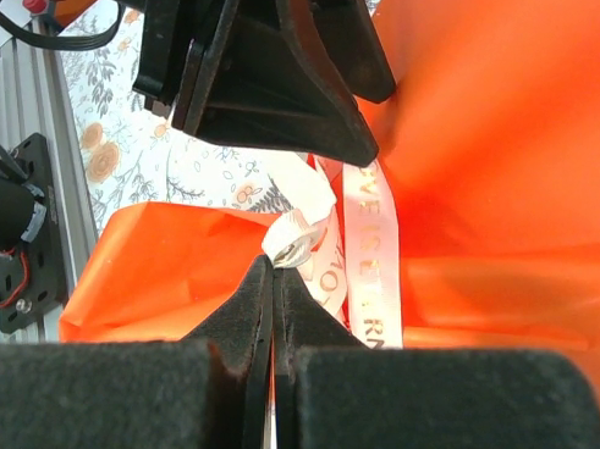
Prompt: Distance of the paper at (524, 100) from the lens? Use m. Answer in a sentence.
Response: The paper at (524, 100) sits about 0.195 m away.

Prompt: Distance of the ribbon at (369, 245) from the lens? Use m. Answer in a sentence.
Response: The ribbon at (369, 245) sits about 0.215 m away.

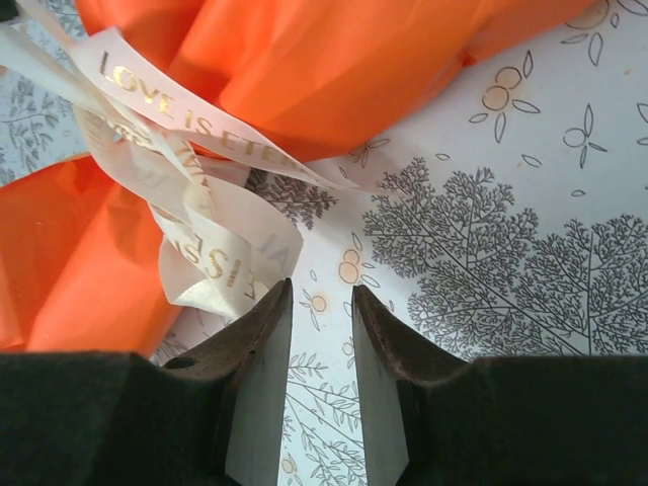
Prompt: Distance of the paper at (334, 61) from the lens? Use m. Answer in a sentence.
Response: The paper at (334, 61) sits about 0.126 m away.

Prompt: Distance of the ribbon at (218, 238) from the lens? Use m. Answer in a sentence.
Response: The ribbon at (218, 238) sits about 0.134 m away.

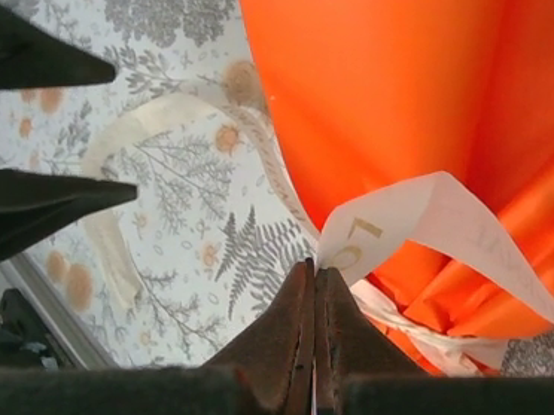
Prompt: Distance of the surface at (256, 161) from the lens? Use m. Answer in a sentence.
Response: The surface at (256, 161) sits about 0.384 m away.

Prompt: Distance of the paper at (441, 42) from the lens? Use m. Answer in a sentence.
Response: The paper at (441, 42) sits about 0.182 m away.

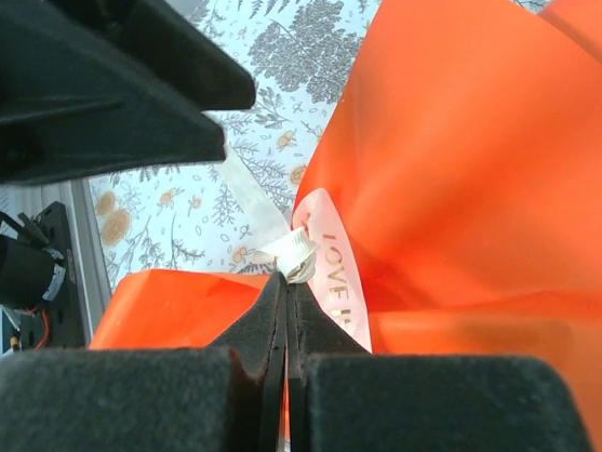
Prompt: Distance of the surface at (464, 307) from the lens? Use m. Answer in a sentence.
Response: The surface at (464, 307) sits about 0.213 m away.

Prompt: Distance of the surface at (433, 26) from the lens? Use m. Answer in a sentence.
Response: The surface at (433, 26) sits about 0.215 m away.

